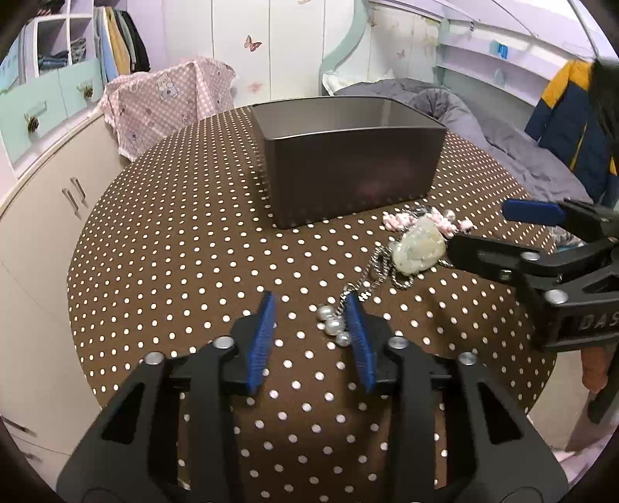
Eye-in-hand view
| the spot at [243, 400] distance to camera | 0.089 metres. |
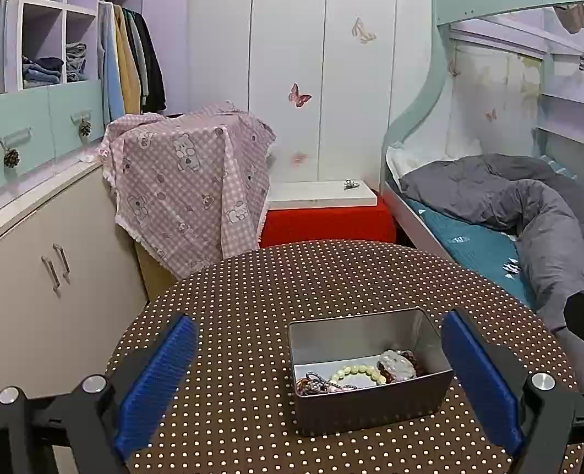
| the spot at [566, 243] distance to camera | 0.760 metres. |
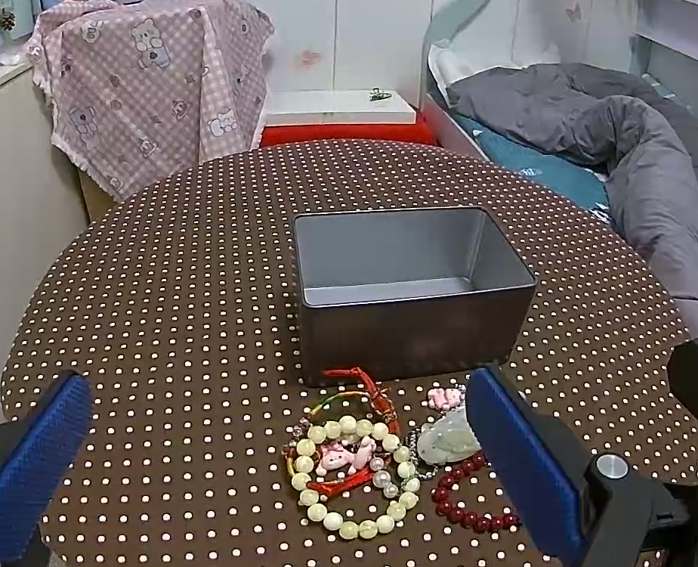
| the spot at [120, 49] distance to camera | 0.943 metres. |
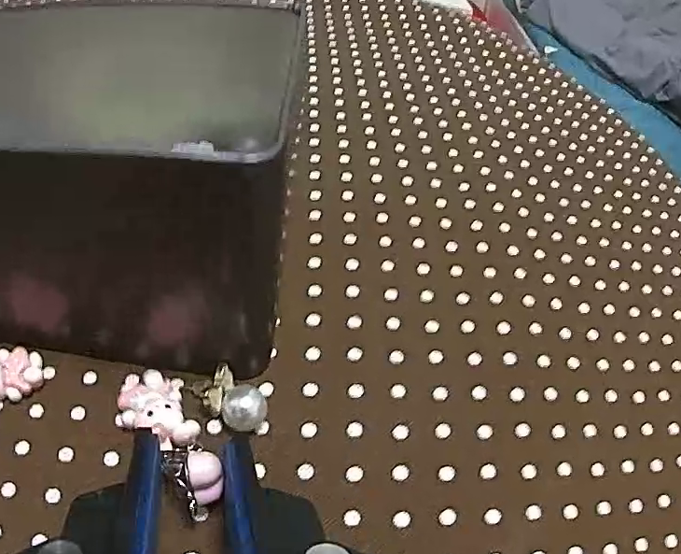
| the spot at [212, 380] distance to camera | 0.146 metres. |
